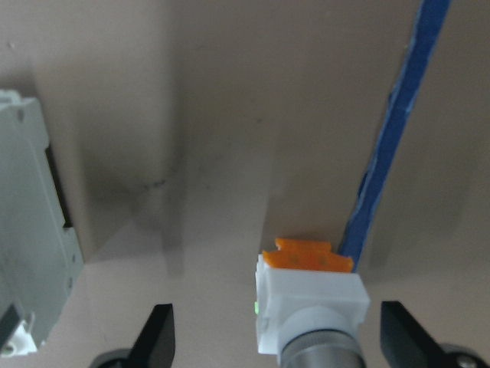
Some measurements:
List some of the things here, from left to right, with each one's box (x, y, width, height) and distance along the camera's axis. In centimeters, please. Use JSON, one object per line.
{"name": "gray plastic module", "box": [0, 90, 83, 267], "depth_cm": 12.2}
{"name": "blue tape strip", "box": [340, 0, 110, 268], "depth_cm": 11.2}

